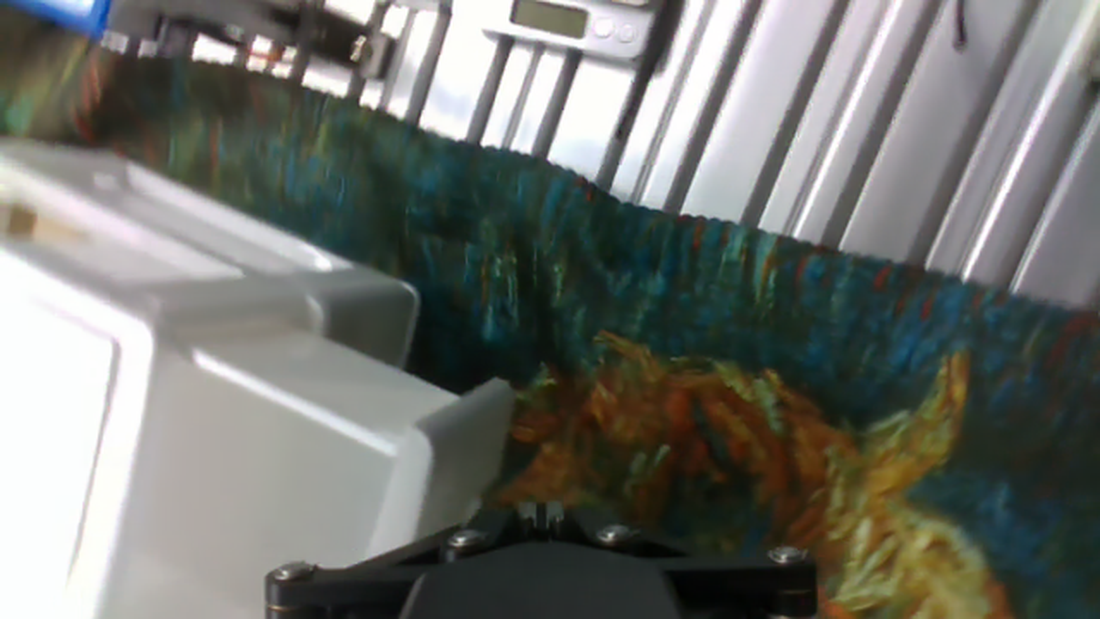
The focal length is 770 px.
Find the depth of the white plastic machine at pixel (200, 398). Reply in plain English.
Depth: 27.8 centimetres.

